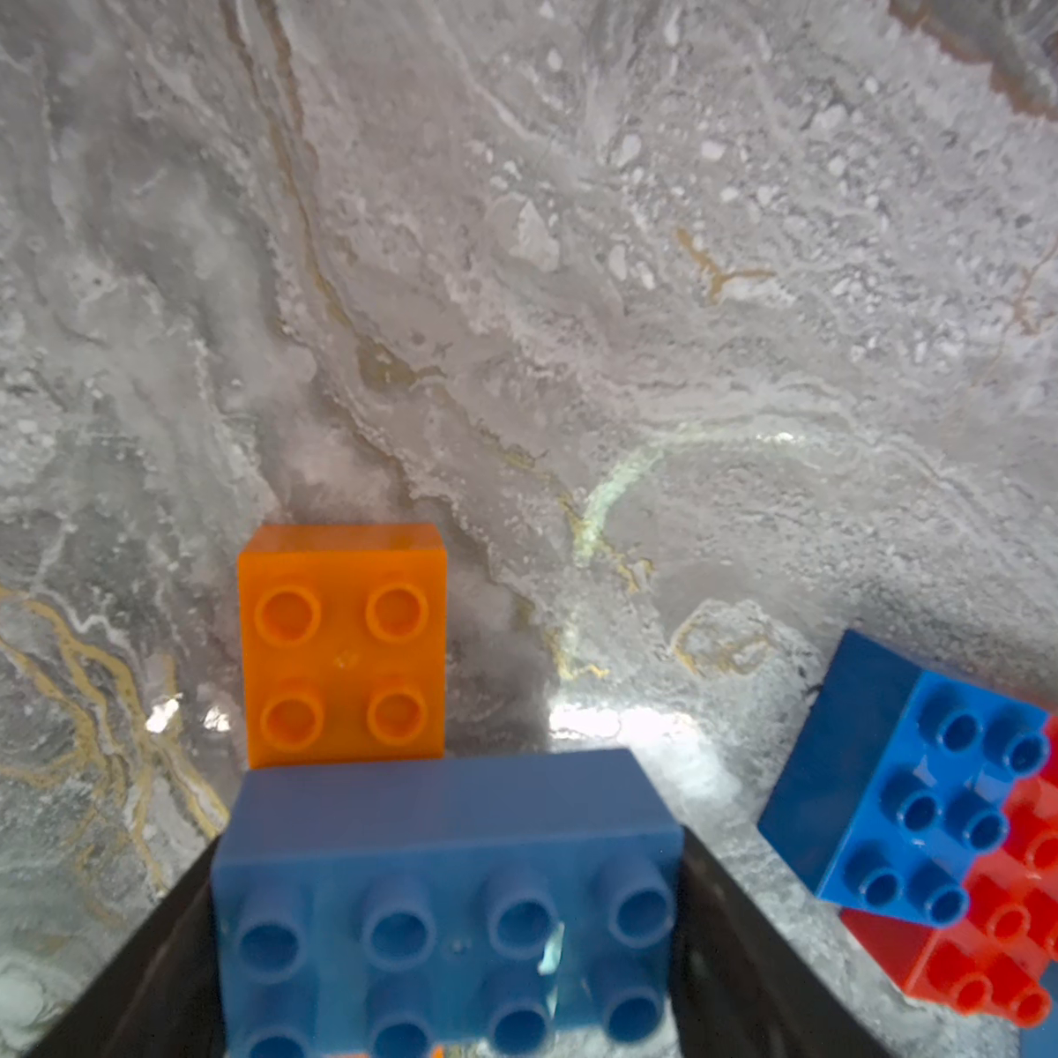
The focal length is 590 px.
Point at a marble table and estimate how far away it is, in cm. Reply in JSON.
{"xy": [806, 320], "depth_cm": 11.3}
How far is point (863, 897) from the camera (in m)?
0.113
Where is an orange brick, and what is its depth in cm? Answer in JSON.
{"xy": [342, 644], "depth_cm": 9.2}
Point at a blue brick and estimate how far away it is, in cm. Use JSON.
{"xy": [444, 917], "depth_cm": 8.1}
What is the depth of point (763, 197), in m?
0.107
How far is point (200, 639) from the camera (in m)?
0.110
